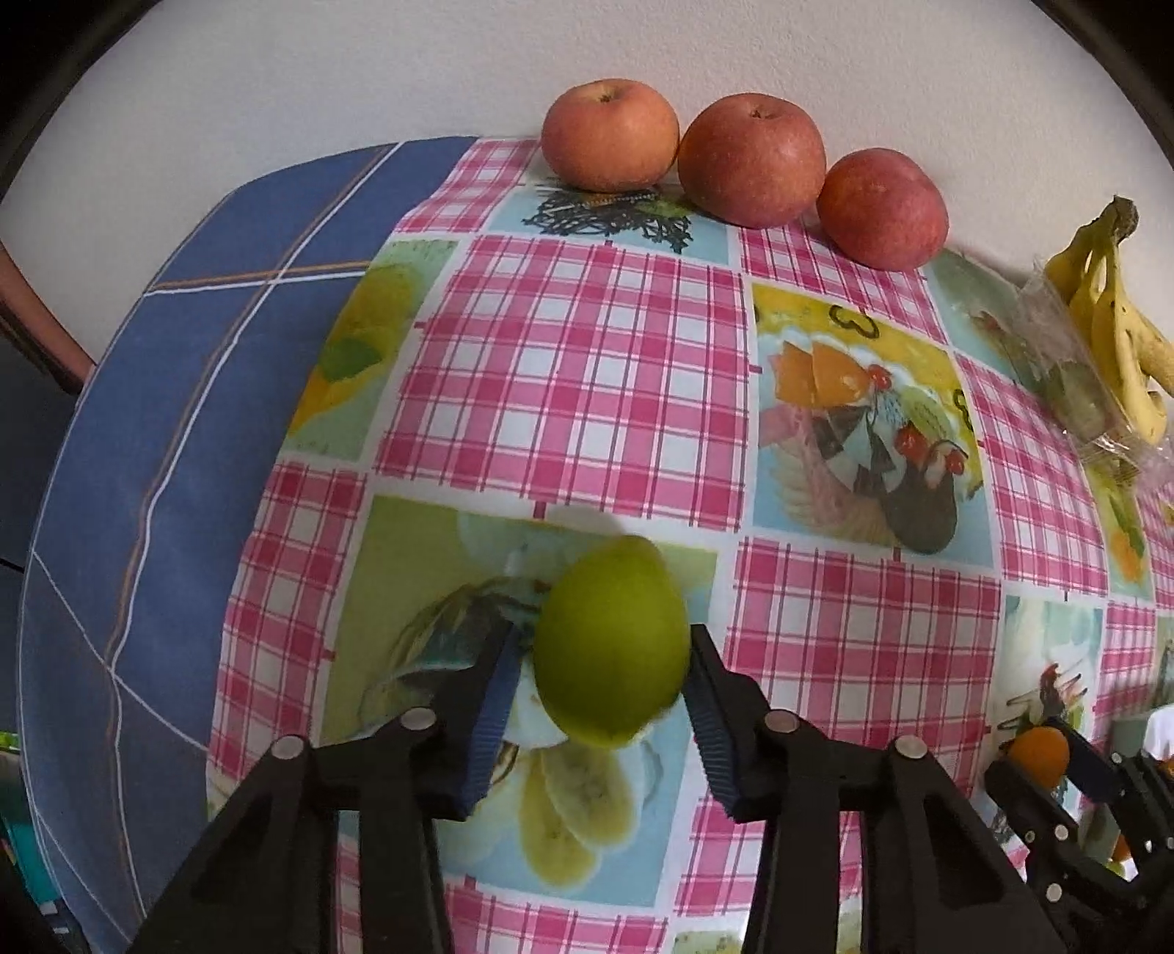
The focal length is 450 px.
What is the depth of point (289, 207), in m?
0.21
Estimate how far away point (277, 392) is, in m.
0.15
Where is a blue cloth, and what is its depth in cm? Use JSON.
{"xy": [323, 220], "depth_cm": 19.8}
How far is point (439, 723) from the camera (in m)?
0.07
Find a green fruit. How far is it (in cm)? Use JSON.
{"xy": [613, 624], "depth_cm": 9.8}
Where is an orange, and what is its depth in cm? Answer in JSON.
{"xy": [841, 382], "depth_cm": 15.5}
